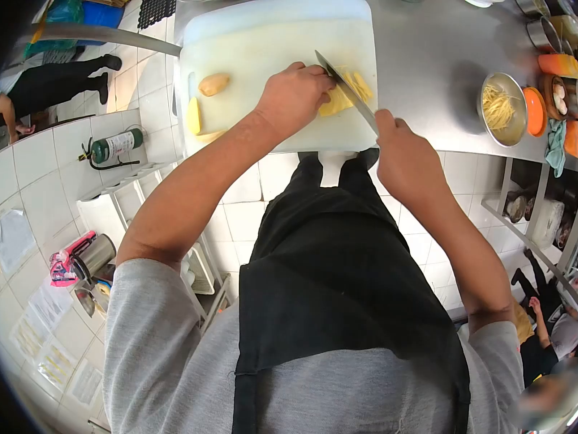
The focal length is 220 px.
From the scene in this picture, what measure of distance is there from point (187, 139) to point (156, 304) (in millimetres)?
348

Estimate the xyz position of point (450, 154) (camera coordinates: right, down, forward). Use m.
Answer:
(1.012, -0.395, 1.086)

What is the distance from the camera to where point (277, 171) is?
4.261 ft

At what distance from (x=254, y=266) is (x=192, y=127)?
0.32 m

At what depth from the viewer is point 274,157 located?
1.29m

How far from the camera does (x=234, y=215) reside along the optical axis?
150.7 centimetres

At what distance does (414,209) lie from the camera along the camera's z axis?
23.9cm

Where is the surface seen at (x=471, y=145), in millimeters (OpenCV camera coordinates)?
(416, -164, 362)

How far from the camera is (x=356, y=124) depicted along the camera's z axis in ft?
1.23

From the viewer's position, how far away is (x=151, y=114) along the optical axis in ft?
4.20

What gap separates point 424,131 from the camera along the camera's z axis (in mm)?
369

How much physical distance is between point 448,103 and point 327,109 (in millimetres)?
290

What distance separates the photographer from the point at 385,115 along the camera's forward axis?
0.26 meters

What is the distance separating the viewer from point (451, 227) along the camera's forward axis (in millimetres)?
218

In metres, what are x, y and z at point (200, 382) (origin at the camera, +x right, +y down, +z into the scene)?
(-0.076, 0.135, 0.134)
